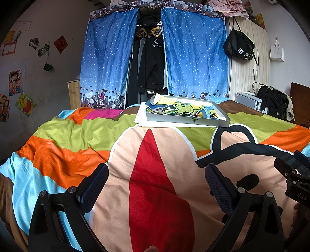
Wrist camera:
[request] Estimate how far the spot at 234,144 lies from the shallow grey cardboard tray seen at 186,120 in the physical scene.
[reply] around 21.1 centimetres
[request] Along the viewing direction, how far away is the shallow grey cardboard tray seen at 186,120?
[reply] around 43.8 centimetres
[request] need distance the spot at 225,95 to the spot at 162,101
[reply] around 82.4 centimetres
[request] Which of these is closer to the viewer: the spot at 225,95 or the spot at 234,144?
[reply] the spot at 234,144
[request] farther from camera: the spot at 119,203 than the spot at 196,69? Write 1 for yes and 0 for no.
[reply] 0
